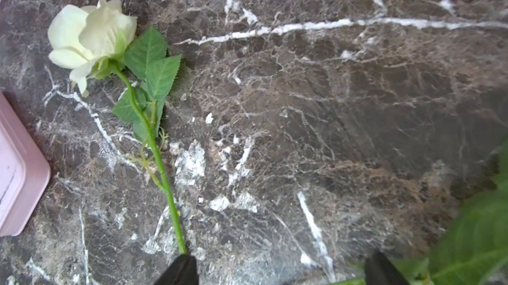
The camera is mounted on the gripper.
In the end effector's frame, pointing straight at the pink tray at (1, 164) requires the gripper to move down.
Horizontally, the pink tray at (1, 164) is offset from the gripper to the left.
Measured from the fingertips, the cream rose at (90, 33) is 26.0 centimetres away.
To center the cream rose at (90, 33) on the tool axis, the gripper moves 17.3 centimetres to the left and 4.4 centimetres up.
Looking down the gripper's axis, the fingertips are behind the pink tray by 17.3 centimetres.
